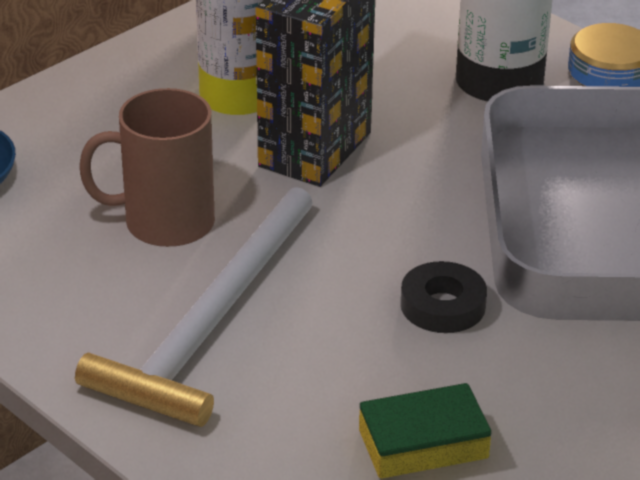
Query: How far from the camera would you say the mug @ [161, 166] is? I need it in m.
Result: Its depth is about 1.53m.
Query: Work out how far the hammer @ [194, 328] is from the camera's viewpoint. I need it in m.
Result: 1.46m from the camera.
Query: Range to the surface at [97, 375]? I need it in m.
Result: I'd estimate 1.42m.
